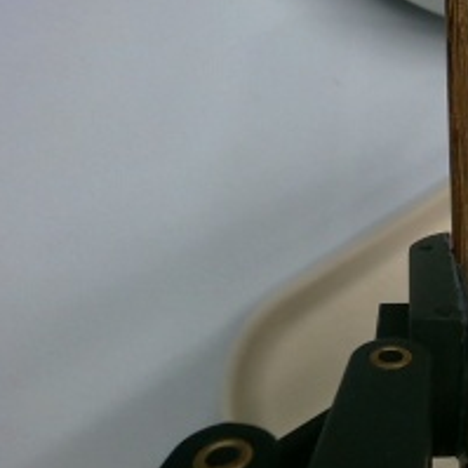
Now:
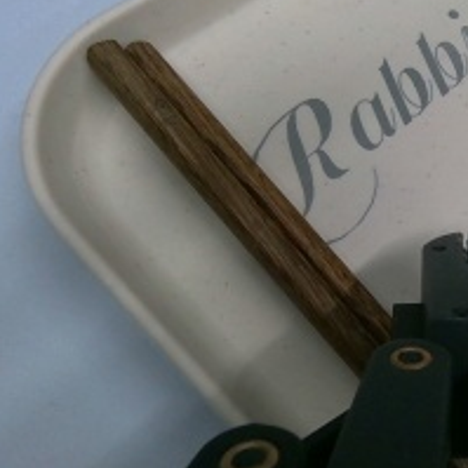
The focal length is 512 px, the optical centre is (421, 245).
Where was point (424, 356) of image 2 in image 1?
on the gripper
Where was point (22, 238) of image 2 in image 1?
hidden
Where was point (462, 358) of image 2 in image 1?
on the gripper
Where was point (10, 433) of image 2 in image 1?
out of view
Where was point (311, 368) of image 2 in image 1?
out of view
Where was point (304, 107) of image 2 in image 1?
hidden
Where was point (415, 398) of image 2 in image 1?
on the gripper
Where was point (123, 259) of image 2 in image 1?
out of view
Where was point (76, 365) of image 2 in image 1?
out of view
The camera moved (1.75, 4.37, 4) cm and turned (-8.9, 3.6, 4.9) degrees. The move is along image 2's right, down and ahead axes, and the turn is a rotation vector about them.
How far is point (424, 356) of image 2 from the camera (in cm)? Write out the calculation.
In image 1: it moves with the camera, so can't triangulate
Depth by eye ≈ 7.1 cm
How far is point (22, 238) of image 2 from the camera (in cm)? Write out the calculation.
In image 1: hidden, so can't triangulate
Depth by eye ≈ 10.8 cm
